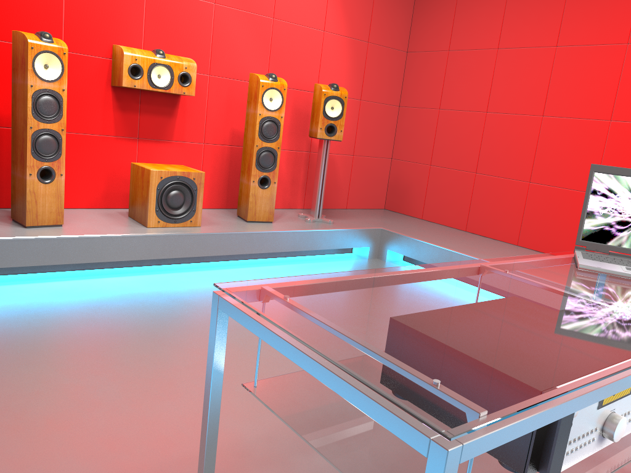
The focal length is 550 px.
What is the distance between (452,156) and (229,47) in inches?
82.0

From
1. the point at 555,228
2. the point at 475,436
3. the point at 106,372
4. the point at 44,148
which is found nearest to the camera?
the point at 475,436

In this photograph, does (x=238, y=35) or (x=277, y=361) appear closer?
(x=277, y=361)

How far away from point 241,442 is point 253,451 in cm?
6

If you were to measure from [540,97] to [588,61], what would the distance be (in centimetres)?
40

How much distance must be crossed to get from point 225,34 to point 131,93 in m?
0.84

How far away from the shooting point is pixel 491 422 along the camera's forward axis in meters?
0.62

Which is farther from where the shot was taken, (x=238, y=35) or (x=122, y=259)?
(x=238, y=35)

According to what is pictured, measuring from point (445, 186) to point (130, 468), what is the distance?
12.6 ft

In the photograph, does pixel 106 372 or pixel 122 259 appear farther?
pixel 122 259

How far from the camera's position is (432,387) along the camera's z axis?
0.69 metres

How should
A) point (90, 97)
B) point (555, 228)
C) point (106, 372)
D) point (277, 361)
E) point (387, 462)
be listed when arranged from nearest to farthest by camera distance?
point (387, 462) < point (106, 372) < point (277, 361) < point (90, 97) < point (555, 228)

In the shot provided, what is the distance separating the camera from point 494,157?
442 centimetres

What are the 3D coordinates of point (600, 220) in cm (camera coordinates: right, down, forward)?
(88, -5, 169)

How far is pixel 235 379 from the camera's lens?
211cm

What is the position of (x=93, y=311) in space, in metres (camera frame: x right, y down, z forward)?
(-1.06, 0.36, 2.61)

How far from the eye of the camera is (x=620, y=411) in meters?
0.97

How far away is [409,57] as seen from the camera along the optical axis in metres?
5.11

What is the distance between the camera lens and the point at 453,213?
4.76 meters

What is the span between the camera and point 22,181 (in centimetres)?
298

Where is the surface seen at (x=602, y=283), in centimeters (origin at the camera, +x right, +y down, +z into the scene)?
(72, 12, 137)

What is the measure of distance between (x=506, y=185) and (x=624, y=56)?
119 cm

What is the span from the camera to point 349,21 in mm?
4653
